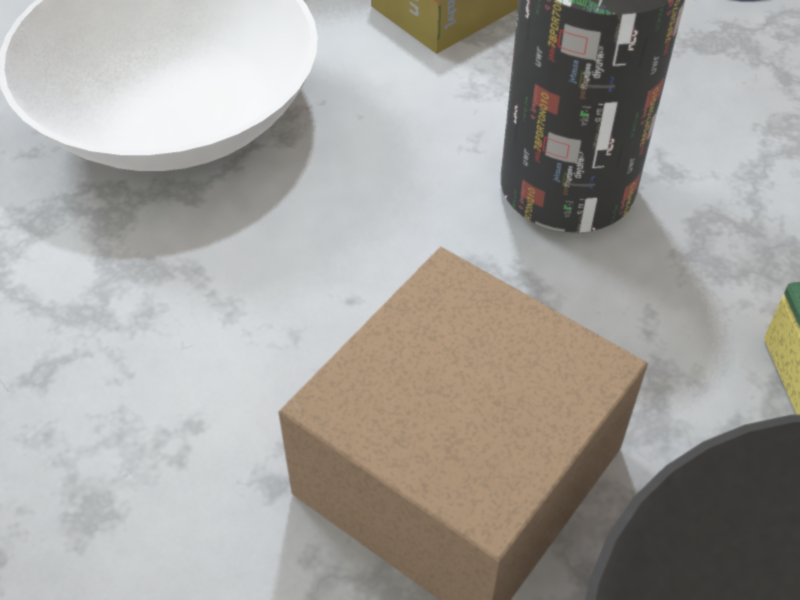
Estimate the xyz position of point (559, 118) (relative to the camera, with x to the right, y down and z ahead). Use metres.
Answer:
(0.065, -0.074, 0.434)

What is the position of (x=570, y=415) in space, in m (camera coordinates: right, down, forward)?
(0.058, 0.039, 0.359)

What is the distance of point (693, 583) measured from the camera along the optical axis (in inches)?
14.39

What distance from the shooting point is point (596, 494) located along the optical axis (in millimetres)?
408

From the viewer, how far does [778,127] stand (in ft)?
1.76

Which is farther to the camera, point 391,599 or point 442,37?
point 442,37

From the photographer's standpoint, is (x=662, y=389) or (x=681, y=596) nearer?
(x=681, y=596)

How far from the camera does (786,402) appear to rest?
43.4cm

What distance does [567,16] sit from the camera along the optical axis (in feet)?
1.30

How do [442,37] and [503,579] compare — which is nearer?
[503,579]

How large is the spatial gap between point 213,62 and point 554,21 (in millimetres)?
223

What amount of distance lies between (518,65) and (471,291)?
0.11 metres

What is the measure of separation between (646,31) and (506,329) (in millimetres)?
125

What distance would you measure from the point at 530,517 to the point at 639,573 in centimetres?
4.6

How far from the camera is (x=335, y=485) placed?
0.37 metres

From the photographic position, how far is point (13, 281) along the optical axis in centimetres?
47.3

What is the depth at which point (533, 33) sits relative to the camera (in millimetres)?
416

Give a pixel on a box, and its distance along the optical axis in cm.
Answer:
[460,429], 35.6 cm
